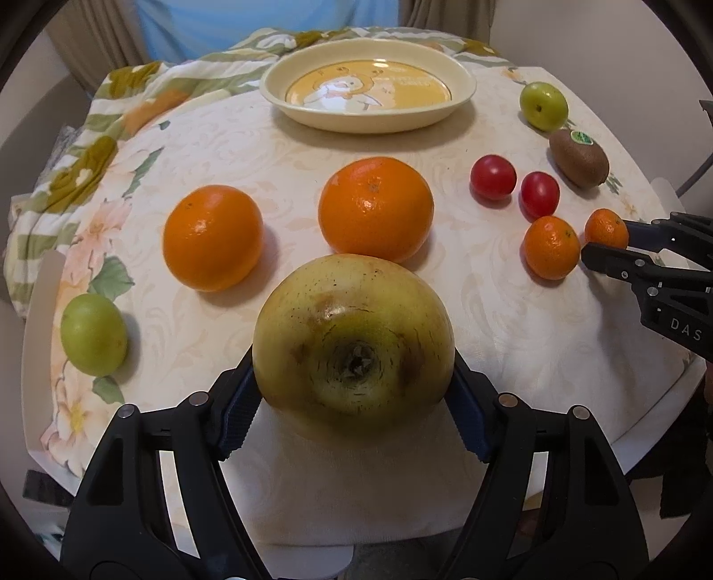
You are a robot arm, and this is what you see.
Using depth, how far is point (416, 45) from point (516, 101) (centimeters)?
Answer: 13.3 centimeters
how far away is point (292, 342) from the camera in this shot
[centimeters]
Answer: 7.0 centimeters
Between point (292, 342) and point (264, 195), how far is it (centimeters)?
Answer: 13.7 centimeters
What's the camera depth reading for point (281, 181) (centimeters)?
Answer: 18.1 centimeters
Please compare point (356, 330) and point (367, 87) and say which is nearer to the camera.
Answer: point (356, 330)
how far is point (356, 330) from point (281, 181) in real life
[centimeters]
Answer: 14.7 centimeters
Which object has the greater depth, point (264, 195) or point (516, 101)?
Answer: point (516, 101)
